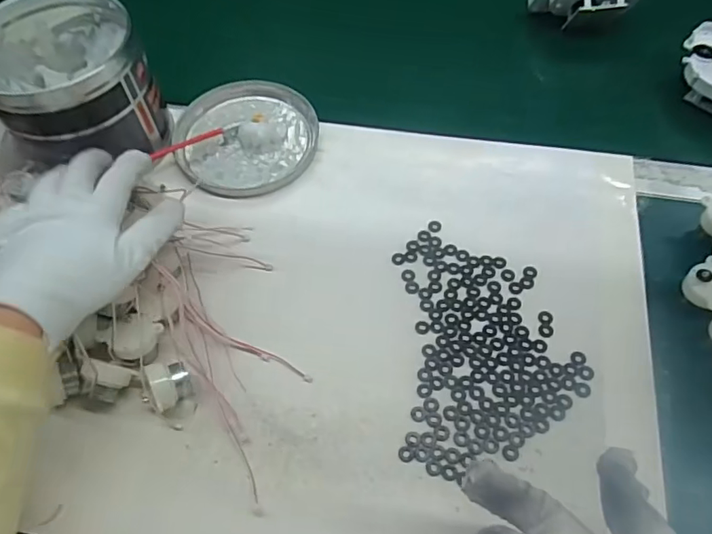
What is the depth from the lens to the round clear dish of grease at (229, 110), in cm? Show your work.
Opposite edges: (171, 139), (319, 139)
Real size across the line of sight ~ 13.6 cm
Size in pixels = 319 - 171 = 148 px
Focal length ~ 510 px
Distance from the camera = focal length * real size / size in pixels = 510 * 13.6 / 148 = 46.9 cm
